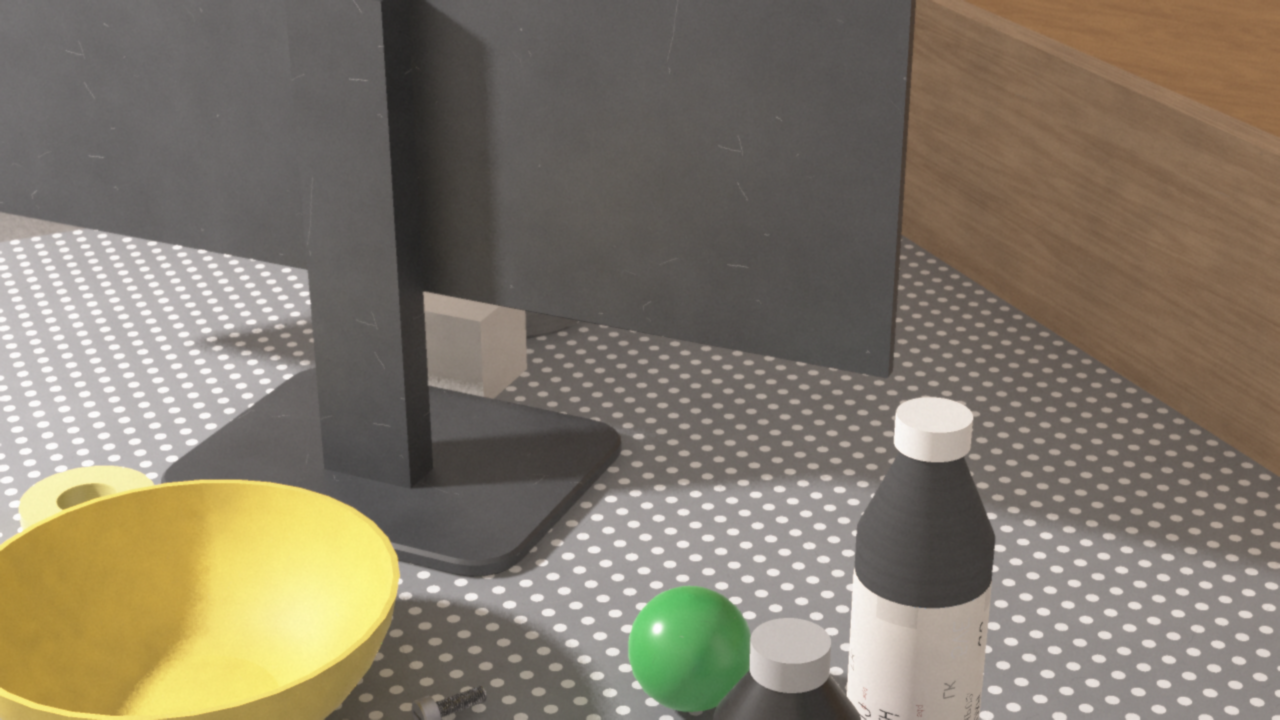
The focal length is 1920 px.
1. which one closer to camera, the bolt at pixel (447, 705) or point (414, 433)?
The bolt at pixel (447, 705)
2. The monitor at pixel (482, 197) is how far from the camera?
About 0.98 m
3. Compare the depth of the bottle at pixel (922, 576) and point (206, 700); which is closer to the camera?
The bottle at pixel (922, 576)
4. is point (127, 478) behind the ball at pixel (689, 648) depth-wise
Yes
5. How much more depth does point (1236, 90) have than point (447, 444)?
About 2.67 m
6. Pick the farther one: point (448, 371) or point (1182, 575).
Point (448, 371)
